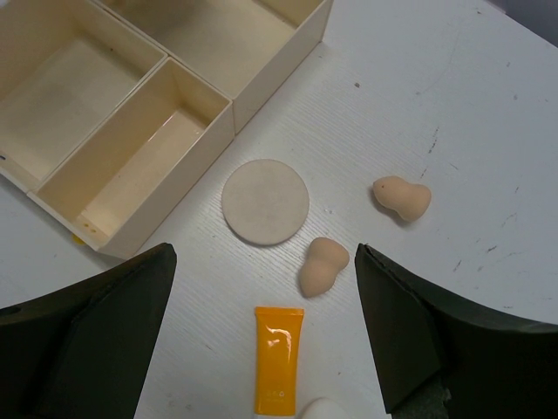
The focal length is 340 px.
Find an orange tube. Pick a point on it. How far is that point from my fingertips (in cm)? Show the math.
Where the fingertips would meet: at (264, 252), depth ≈ 14.9 cm
Orange tube: at (280, 325), depth ≈ 31.8 cm
Ahead = object depth − fingertip depth = 31.8 − 14.9 = 16.9 cm
Right of the fingertips ≈ 0.7 cm
Down from the fingertips ≈ 8.6 cm
Straight-line distance = √(ahead² + right² + down²) = √(16.9² + 0.7² + 8.6²) = 19.0 cm
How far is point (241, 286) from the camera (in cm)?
33.2
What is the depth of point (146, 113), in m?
0.326
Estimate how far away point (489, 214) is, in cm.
37.1
